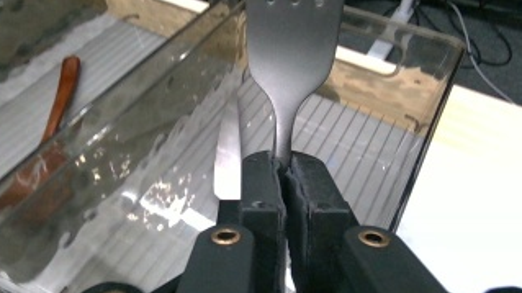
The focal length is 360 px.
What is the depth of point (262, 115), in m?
0.294
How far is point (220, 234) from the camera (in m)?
0.071
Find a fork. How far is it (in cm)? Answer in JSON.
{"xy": [295, 35], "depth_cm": 9.3}
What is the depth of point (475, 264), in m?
0.216
